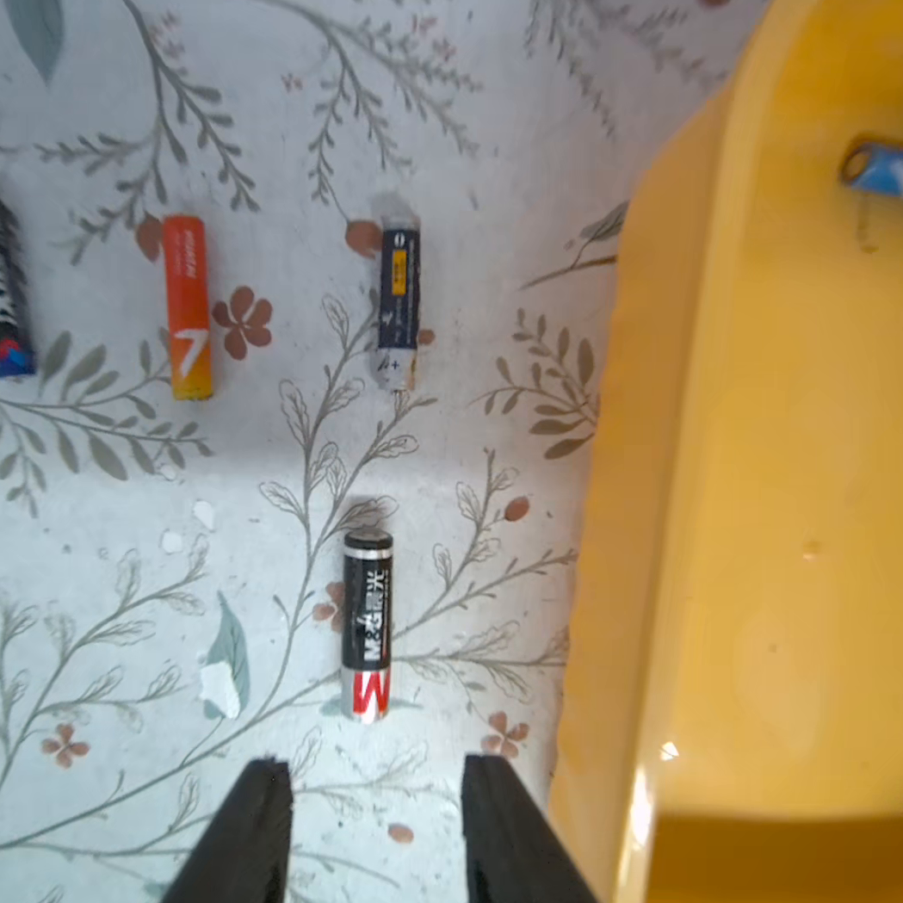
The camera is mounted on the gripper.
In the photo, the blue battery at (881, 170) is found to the right of the gripper.
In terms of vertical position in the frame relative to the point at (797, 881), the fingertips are further up.
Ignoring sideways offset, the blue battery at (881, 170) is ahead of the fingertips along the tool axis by 4 inches.
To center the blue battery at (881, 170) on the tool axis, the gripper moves 5 inches to the right and 3 inches up.
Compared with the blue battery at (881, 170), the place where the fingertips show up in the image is lower.
